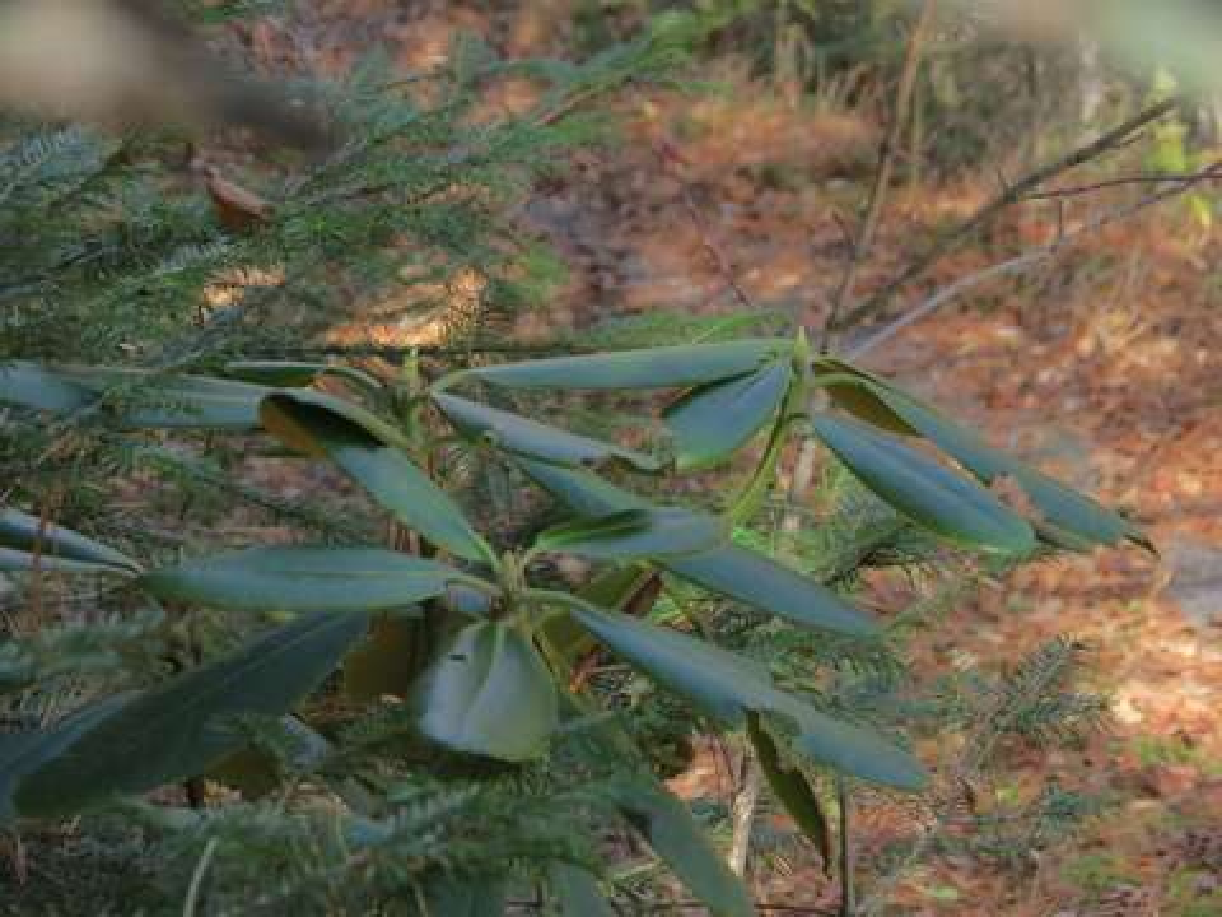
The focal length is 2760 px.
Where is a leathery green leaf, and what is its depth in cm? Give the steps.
Pixel: (716, 561)
Edges: (520, 462), (874, 635)
Size in the image = sqrt((874 - 520)**2 + (635 - 462)**2) = 394 px
Actual size ~ 15.5 cm
Depth = focal length * actual size / size in the image = 2760 * 15.5 / 394 = 108.6 cm
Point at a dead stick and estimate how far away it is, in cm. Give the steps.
Pixel: (999, 207)
Edges: (833, 329), (1174, 100)
Size in the image = sqrt((1174 - 833)**2 + (329 - 100)**2) = 411 px
Actual size ~ 24.4 cm
Depth = focal length * actual size / size in the image = 2760 * 24.4 / 411 = 163.9 cm
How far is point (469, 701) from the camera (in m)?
0.97
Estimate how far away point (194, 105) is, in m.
1.33
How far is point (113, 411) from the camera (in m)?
1.08
